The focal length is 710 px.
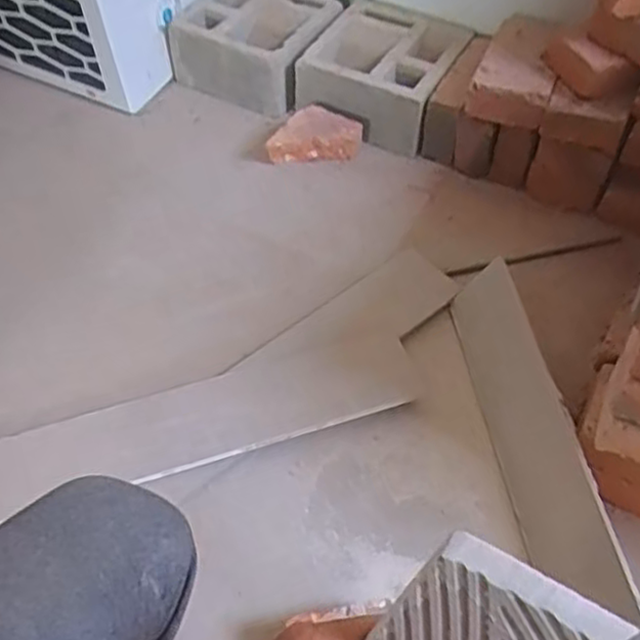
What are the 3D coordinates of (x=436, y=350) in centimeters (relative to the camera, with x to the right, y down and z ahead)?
(13.7, 3.7, 83.4)

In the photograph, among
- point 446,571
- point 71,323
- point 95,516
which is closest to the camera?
point 446,571

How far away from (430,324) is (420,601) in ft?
1.86

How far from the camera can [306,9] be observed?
1.14 meters

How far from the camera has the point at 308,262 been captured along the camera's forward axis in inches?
38.07

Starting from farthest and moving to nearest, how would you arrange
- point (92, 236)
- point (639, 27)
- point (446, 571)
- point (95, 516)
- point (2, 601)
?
point (92, 236) → point (639, 27) → point (95, 516) → point (2, 601) → point (446, 571)

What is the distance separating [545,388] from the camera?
0.80 m

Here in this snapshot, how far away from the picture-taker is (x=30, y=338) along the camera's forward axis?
0.94 metres

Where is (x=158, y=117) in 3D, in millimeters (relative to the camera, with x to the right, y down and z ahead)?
(-251, -313, 1110)

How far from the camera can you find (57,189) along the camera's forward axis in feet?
3.55

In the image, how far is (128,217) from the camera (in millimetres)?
1035

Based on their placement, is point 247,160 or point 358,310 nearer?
point 358,310

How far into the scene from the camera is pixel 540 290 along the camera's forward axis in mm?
893

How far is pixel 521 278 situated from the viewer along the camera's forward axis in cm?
90.3

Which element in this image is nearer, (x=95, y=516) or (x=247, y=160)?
(x=95, y=516)

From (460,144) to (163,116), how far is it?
456mm

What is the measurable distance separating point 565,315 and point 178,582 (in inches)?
23.49

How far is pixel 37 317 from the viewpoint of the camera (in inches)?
38.09

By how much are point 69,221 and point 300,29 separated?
1.517 ft

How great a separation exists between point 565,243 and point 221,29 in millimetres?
595

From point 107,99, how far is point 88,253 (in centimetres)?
25.5

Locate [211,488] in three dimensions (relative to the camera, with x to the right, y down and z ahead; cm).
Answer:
(-11.1, 17.3, 71.7)

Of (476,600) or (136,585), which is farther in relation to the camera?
(136,585)
